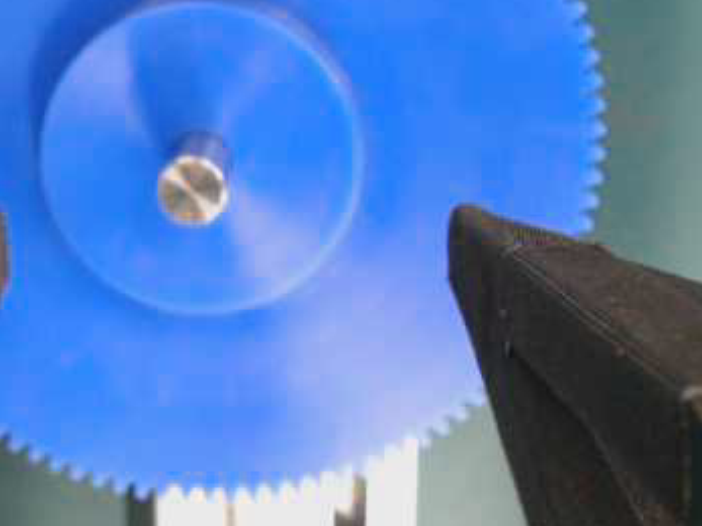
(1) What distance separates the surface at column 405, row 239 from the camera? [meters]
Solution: 0.242
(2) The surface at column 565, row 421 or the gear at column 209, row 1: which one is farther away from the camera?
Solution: gear at column 209, row 1
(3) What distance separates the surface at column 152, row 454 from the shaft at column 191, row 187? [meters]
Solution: 0.065
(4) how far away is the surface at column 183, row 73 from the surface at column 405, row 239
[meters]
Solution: 0.052
